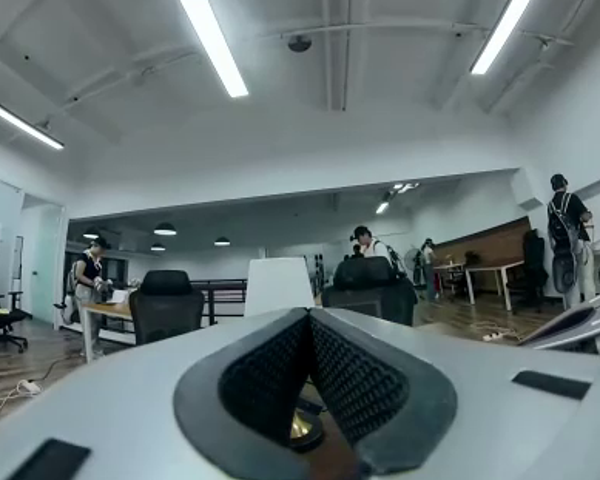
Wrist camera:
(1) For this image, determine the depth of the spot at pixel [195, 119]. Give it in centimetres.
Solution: about 355.4 centimetres
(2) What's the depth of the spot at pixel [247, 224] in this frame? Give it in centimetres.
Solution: about 572.5 centimetres
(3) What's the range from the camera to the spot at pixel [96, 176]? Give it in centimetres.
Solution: about 381.0 centimetres
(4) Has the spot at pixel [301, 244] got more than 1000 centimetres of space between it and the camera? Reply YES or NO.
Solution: NO
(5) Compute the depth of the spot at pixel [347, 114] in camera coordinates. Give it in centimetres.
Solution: about 324.4 centimetres
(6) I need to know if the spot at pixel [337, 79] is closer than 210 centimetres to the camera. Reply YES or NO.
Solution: NO
